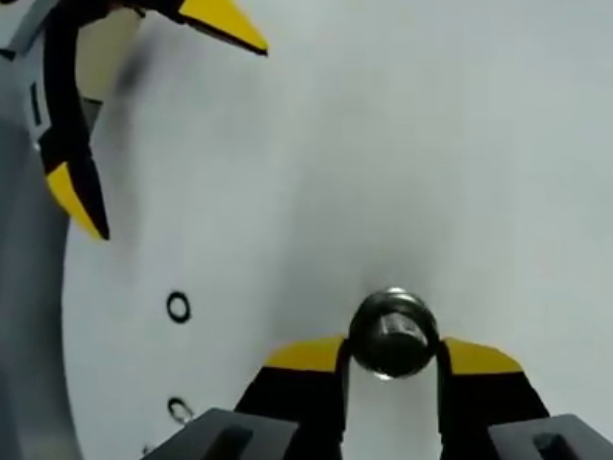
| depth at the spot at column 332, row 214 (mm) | 174 |
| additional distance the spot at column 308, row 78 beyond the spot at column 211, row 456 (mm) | 133 |
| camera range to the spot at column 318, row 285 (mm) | 171 |
